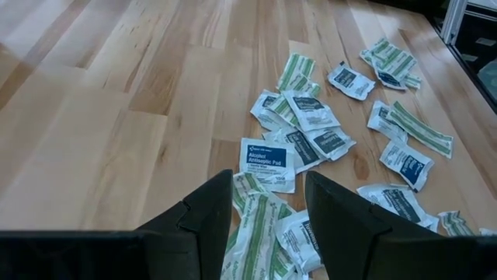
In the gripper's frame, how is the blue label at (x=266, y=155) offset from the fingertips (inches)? Right: 0.2 in; down: 1.5 in; forward: 4.8 in.
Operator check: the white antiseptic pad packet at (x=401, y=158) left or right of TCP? Right.
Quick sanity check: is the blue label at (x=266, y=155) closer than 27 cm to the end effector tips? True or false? True.
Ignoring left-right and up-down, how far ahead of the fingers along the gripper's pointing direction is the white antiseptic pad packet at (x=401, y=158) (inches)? 6.1 in.
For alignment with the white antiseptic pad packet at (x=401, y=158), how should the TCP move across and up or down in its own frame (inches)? Right: 6.1 in; down: 2.1 in.
